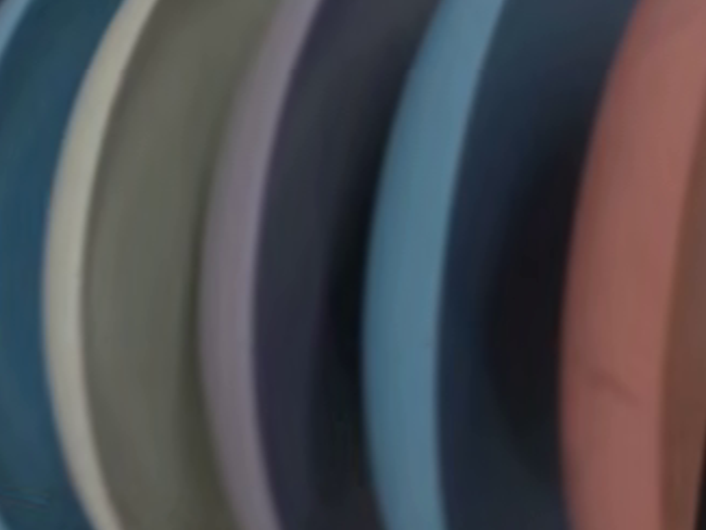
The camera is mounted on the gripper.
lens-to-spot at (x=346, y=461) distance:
26.6 cm
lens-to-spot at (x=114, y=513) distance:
27.1 cm
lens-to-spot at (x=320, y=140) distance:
26.1 cm
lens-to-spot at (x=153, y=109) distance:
28.0 cm
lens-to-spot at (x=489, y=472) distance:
25.1 cm
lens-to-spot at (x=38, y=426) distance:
29.5 cm
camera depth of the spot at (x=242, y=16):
29.8 cm
